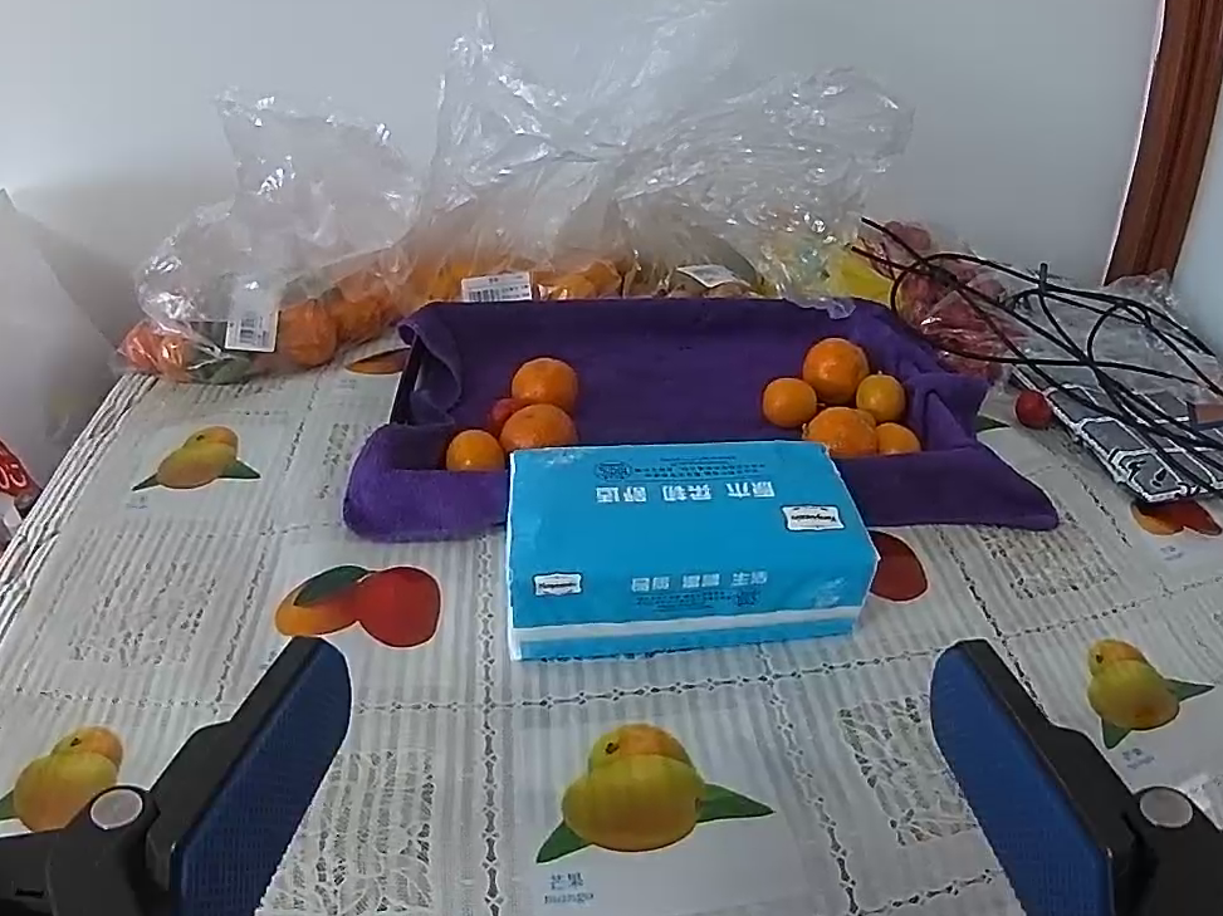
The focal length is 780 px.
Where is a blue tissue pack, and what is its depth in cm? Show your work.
Location: (685, 547)
Opposite edges: (505, 556), (872, 541)
Size in pixels = √((872 - 505)² + (556 - 541)²) = 367 px
Real size ≈ 15.3 cm
Distance = focal length × real size / size in pixels = 780 × 15.3 / 367 = 32.5 cm
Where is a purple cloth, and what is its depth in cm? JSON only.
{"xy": [654, 341], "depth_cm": 56.0}
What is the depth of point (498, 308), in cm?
54.0
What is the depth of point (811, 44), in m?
0.588
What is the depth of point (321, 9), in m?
0.518
